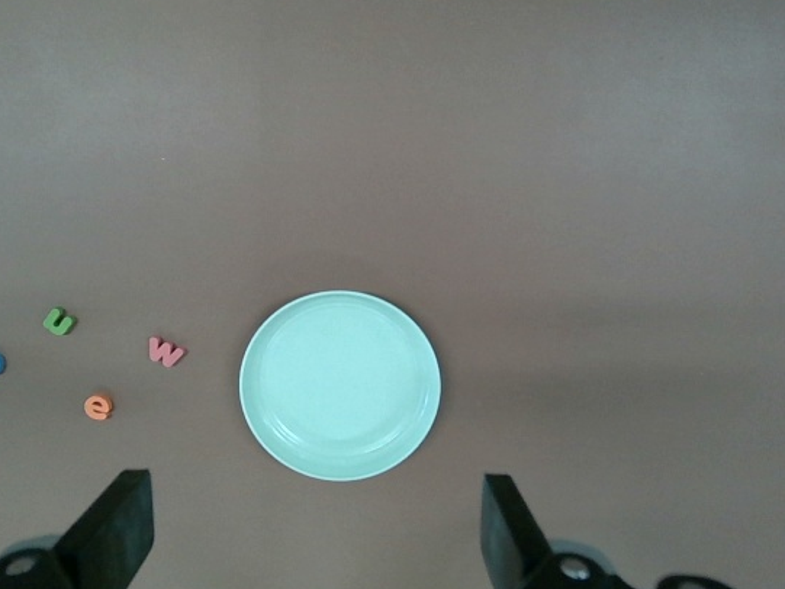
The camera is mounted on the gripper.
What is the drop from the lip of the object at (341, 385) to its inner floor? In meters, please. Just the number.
0.016
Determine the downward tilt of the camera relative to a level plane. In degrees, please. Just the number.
78
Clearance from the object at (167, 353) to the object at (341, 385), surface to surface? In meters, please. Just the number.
0.064
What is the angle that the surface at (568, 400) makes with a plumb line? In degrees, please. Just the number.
90
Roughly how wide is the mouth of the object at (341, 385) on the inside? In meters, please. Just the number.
0.188
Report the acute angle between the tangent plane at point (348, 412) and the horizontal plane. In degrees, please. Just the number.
2
